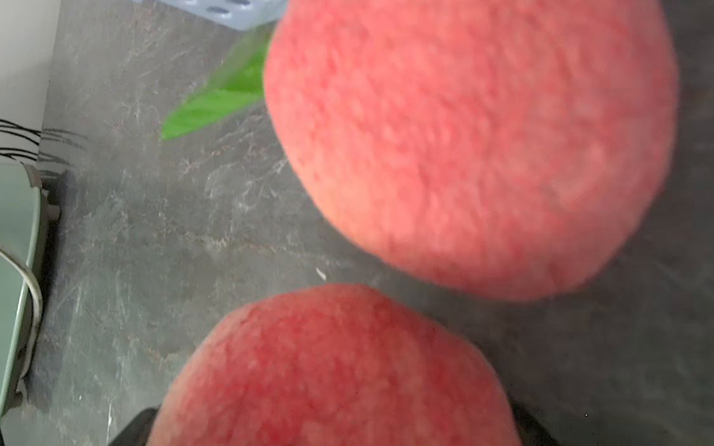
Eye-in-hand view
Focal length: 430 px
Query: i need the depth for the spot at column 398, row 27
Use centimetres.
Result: I'd say 6.1 centimetres.
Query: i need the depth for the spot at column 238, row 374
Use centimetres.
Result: I'd say 7.3 centimetres.
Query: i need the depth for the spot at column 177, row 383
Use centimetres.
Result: I'd say 7.9 centimetres.
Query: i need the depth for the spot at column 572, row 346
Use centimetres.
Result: I'd say 9.7 centimetres.
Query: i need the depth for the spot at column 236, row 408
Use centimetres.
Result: I'd say 7.0 centimetres.
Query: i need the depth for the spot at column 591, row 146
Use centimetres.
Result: I'd say 5.9 centimetres.
